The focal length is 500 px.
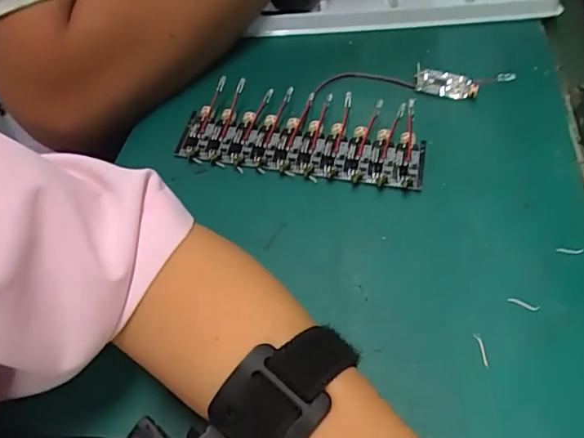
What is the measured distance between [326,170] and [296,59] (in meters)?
0.171

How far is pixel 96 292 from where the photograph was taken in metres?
0.189

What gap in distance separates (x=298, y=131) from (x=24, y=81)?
7.01 inches

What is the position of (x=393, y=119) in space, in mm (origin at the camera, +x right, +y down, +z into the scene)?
(69, -68, 342)

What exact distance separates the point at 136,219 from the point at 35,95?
0.174m

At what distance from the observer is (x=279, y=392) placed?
173mm

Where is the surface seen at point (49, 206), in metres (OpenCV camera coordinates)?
(-0.088, -0.005, 0.183)

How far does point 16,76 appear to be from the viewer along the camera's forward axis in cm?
31.7

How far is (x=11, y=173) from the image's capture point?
18.5 centimetres

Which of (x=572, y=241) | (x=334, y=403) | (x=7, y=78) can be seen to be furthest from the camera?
(x=7, y=78)

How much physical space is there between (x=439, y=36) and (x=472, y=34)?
0.113 feet

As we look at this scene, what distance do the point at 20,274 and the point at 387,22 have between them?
0.360 metres

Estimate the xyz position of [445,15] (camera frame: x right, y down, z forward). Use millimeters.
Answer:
(135, -178, 441)

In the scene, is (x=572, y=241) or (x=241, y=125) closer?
(x=572, y=241)

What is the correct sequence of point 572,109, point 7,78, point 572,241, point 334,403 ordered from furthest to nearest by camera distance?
point 572,109 → point 7,78 → point 572,241 → point 334,403

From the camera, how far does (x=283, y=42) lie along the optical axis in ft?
1.461

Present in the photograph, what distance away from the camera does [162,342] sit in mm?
196

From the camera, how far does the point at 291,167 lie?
0.329 meters

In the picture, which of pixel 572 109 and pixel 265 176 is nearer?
pixel 265 176

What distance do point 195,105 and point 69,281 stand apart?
8.03 inches

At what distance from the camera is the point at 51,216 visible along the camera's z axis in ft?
0.599

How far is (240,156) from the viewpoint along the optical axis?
335 millimetres

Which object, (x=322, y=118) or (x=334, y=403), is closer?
(x=334, y=403)
